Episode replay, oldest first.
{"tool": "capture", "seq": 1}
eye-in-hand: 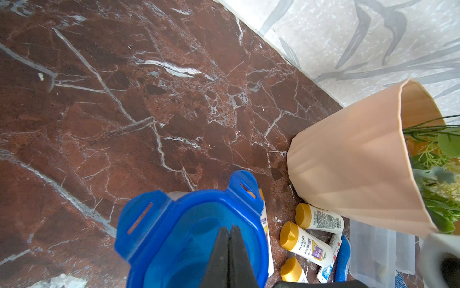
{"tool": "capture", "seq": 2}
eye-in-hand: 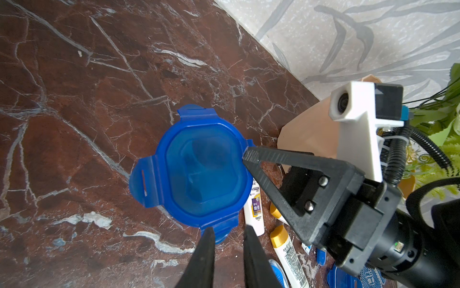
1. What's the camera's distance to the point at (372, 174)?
0.129 m from the camera.
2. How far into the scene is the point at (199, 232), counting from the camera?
Depth: 0.259 m.
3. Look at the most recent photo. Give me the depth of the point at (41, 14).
I'd estimate 0.216 m.
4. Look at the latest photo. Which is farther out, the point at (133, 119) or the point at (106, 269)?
Farther: the point at (133, 119)
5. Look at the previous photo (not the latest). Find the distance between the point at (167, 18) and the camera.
The camera is 0.276 m from the point at (167, 18).
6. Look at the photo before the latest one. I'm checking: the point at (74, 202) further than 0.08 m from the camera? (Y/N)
Y
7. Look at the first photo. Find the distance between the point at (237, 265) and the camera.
Around 0.066 m.
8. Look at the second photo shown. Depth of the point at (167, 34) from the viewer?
Estimated at 0.305 m.
